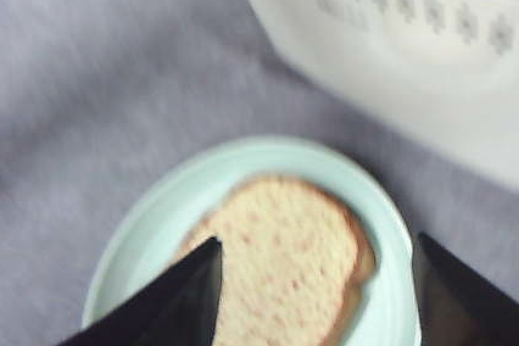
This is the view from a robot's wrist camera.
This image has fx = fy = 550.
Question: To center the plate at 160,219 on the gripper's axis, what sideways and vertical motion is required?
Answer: The sideways and vertical offset from the gripper's axis to the plate at 160,219 is 4.0 inches to the left and 4.6 inches down.

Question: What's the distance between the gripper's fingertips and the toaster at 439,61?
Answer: The toaster at 439,61 is 5.5 inches away.

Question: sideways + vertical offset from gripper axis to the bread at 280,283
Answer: Shift 0.8 inches to the left and 4.8 inches down.

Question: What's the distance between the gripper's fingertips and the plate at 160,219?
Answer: The plate at 160,219 is 10.1 inches away.

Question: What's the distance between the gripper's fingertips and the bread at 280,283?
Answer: The bread at 280,283 is 7.6 inches away.

